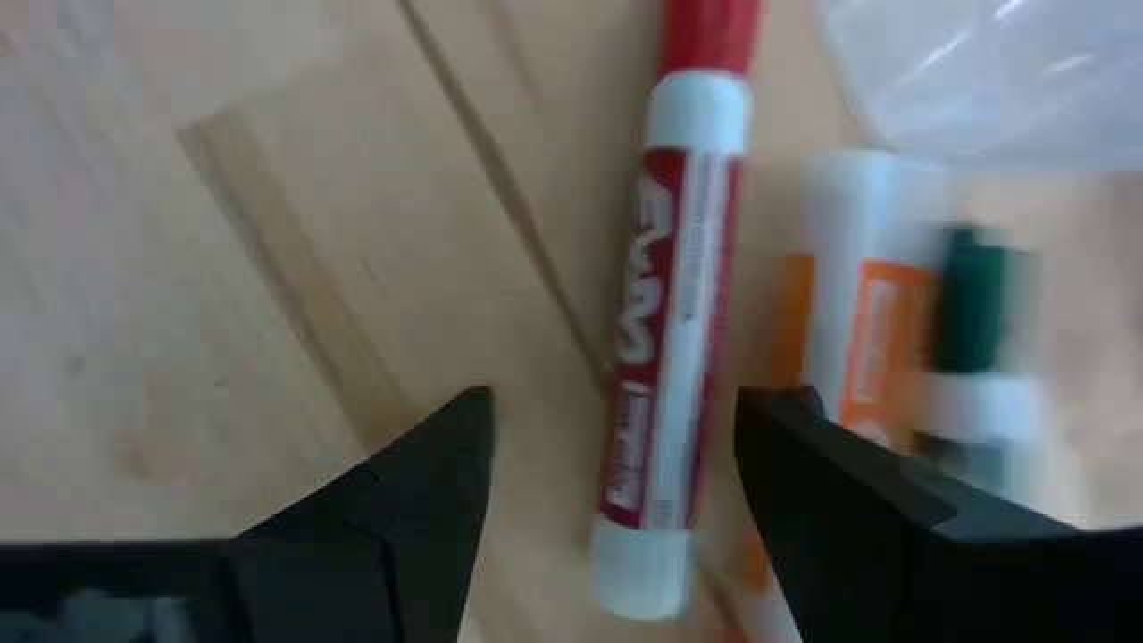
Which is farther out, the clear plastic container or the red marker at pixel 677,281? clear plastic container
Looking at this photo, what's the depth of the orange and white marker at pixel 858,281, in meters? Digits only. 0.107
